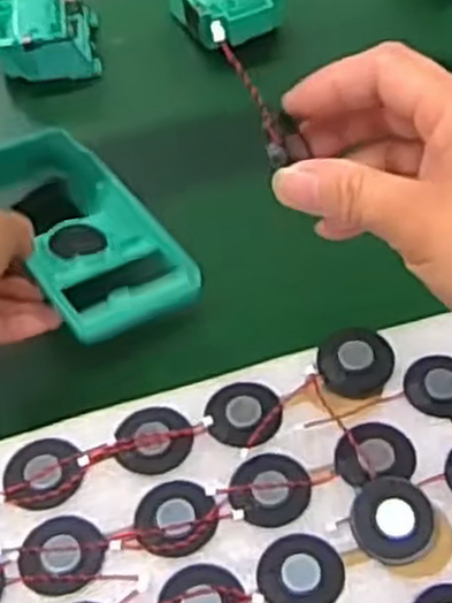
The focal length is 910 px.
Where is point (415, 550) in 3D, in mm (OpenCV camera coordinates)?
(77, 101, 360)

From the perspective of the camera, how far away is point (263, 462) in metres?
0.388

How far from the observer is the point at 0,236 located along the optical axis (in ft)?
1.584

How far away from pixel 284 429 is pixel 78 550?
4.00 inches

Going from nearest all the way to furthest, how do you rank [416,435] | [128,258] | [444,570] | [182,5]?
[444,570]
[416,435]
[128,258]
[182,5]

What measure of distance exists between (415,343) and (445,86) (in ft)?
0.479

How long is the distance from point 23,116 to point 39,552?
43.7 centimetres

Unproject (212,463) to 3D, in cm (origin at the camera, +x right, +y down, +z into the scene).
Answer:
(-0.6, 7.0, 39.0)

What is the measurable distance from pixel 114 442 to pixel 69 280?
15.9cm

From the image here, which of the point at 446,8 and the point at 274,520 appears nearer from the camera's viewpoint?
the point at 274,520

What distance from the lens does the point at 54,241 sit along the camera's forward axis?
57.6 centimetres

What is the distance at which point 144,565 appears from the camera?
1.190 feet

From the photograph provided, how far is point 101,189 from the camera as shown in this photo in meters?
0.601

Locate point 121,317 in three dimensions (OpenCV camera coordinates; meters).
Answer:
(-0.058, 0.009, 0.516)

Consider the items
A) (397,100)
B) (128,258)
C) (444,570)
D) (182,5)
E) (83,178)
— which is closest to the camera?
(397,100)

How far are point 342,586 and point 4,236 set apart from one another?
256 millimetres

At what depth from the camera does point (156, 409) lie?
410 mm

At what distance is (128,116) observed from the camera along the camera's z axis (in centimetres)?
70.4

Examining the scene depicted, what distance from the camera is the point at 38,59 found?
734 millimetres

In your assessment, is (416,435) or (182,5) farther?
(182,5)

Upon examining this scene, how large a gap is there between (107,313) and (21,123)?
0.262m

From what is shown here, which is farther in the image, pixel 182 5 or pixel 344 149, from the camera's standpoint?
pixel 182 5

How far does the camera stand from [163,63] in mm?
737
